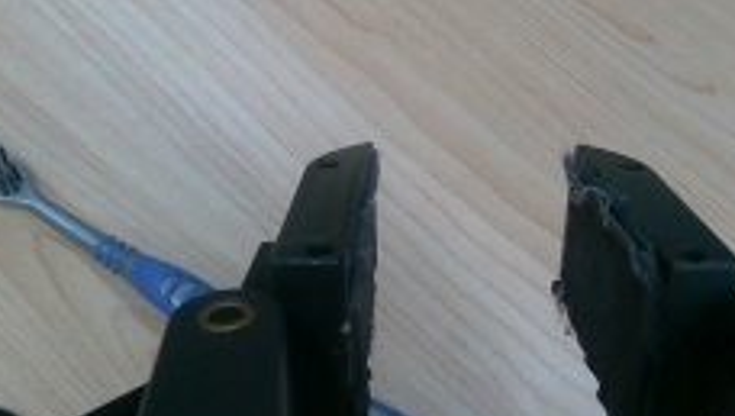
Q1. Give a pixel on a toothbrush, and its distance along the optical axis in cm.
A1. (x=156, y=278), 18.9 centimeters

